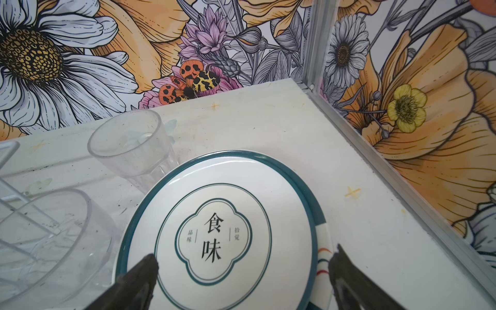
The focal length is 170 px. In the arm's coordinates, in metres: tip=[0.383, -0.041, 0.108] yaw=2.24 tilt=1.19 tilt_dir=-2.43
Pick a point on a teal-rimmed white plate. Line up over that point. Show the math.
Teal-rimmed white plate: at (230, 221)
Where the gripper would land: (250, 286)
Offset right in the image ≈ -0.019 m
Offset up in the image ≈ 0.055 m
Image right, in the arm's axes = (cos(yaw), sin(yaw)) = (cos(2.24), sin(2.24)) = (-0.620, 0.784)
Image up, in the arm's axes = (-sin(yaw), cos(yaw)) = (-0.784, -0.620)
Move = offset right × image right + offset up × image up = -0.019 × (-0.620, 0.784) + 0.055 × (-0.784, -0.620) = (-0.031, -0.049) m
Goal = tip + move = (0.383, -0.041) + (-0.031, -0.049) = (0.352, -0.090) m
Length of the move = √((-0.031)² + (-0.049)²) = 0.058 m
Lined up before the move (within 0.02 m)? 0.058 ≥ 0.02, so no
